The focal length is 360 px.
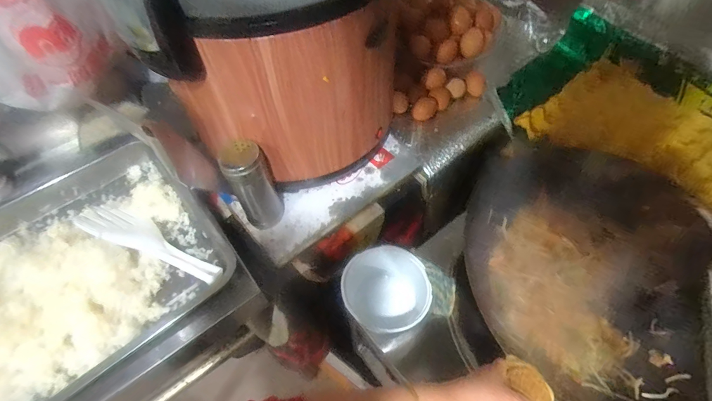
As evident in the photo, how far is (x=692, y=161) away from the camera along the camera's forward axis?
0.669m

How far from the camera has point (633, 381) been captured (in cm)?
46.6

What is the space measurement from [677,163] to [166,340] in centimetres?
89.2

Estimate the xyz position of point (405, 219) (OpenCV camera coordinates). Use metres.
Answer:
(0.103, 0.039, 0.748)

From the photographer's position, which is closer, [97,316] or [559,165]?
[97,316]

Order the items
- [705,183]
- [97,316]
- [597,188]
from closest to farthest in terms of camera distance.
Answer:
[97,316] → [597,188] → [705,183]

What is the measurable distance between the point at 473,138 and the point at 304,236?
1.332ft

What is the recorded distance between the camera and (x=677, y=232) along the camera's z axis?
52.3cm

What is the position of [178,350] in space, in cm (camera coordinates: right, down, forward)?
(-24.2, 20.5, 49.3)

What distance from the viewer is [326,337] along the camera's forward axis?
2.426ft

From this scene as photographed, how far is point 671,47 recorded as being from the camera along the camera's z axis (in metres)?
0.711

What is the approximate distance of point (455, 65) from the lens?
72.7 centimetres

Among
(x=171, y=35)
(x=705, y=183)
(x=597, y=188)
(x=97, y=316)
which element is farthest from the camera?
(x=705, y=183)

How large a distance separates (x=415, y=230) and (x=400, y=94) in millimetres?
298

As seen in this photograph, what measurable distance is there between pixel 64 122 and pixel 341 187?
21.46 inches

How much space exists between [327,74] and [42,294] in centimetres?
50.8

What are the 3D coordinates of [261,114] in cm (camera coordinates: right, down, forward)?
(-13.6, -12.4, 52.2)

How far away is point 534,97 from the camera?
77.8 centimetres

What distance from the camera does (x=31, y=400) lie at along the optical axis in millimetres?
466

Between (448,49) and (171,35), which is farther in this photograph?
(448,49)

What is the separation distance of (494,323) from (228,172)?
0.426 metres

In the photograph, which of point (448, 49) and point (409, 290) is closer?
point (409, 290)

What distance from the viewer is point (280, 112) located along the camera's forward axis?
1.683 feet
